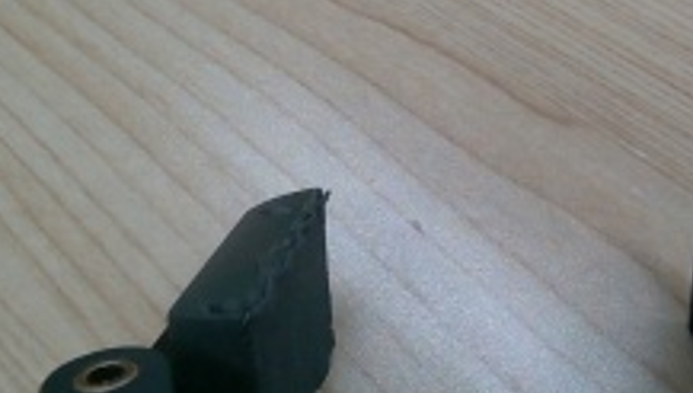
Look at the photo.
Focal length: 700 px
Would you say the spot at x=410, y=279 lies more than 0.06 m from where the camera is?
yes
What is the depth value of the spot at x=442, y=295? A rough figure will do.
0.11 m
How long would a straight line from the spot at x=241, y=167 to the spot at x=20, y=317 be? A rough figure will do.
0.04 m
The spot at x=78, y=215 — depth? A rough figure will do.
0.13 m
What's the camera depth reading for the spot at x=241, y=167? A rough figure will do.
0.13 m
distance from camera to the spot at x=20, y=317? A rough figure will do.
0.12 m
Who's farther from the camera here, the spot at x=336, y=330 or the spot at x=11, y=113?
the spot at x=11, y=113
